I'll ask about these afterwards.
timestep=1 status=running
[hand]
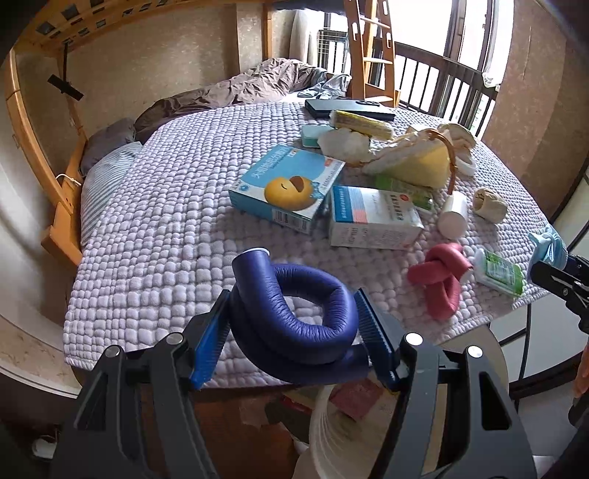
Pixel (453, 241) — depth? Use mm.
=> 179 mm
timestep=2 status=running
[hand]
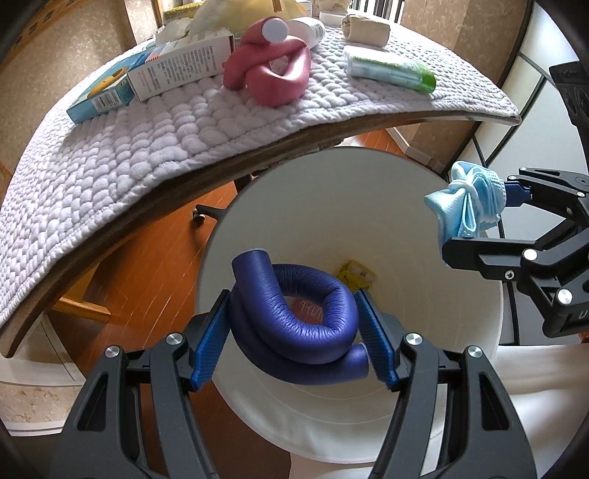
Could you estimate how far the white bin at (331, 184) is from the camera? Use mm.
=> 192 mm
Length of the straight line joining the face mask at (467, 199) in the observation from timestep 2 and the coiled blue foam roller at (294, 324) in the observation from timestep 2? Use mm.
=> 108 mm
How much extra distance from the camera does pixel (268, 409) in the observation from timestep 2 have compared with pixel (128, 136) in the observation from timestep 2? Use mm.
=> 43 mm
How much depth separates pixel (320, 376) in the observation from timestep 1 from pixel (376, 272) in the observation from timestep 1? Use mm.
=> 82 mm
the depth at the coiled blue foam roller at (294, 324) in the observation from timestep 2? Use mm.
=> 80 mm
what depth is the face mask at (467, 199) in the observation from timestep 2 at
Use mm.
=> 93 mm
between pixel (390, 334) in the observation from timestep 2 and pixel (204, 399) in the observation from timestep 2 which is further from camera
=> Pixel (204, 399) in the observation from timestep 2
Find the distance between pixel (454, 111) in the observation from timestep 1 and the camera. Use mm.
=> 1241 mm
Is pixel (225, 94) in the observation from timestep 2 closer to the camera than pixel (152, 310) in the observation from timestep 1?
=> Yes
